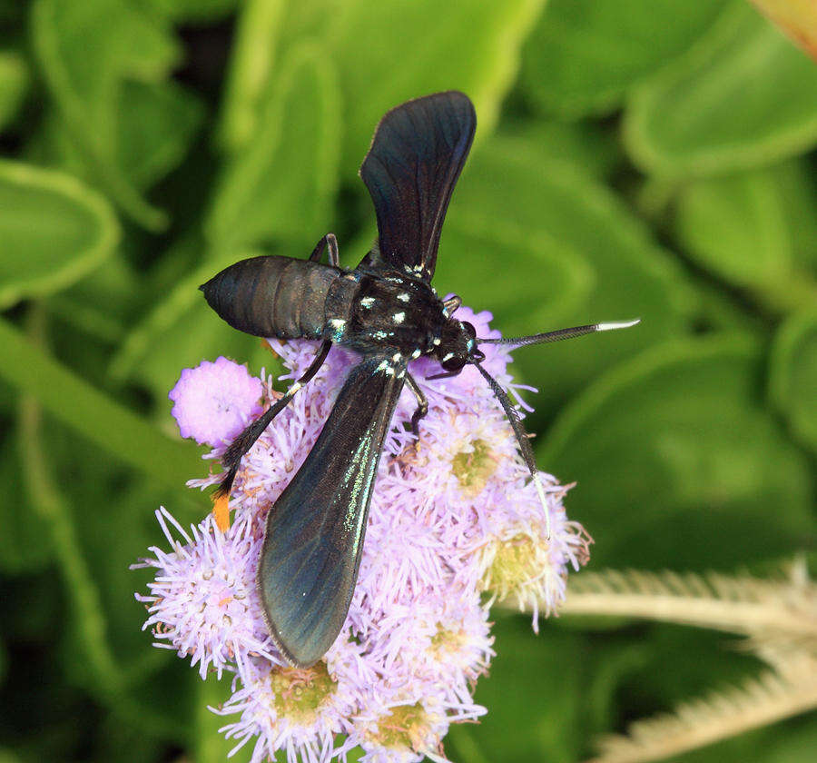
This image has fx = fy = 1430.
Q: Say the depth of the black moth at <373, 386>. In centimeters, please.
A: 7.8 cm.
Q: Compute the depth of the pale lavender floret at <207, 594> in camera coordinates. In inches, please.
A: 3.1 in.
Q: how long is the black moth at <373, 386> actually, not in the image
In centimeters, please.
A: 3.2 cm.
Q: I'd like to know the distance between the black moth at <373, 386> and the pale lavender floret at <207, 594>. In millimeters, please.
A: 15 mm.
